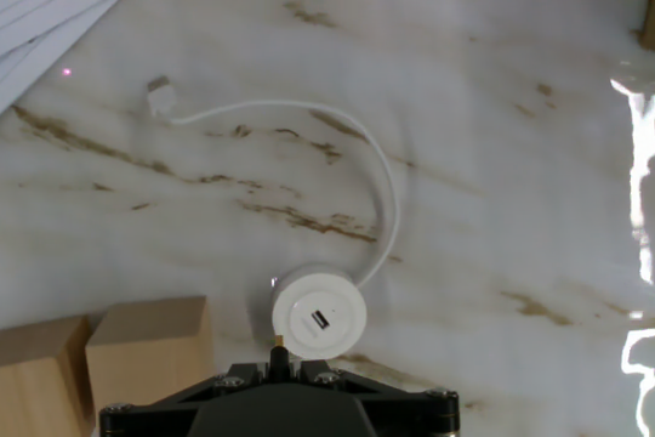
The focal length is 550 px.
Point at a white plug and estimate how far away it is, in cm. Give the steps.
Position in the image: (319, 307)
Edge pixels: (273, 311), (365, 311)
Apparent size = 365 - 273 = 92 px
Real size ≈ 5.7 cm
Distance = focal length · real size / apparent size = 550 · 5.7 / 92 = 34.1 cm
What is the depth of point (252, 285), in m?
0.353
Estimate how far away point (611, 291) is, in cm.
37.0
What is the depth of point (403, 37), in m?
0.321
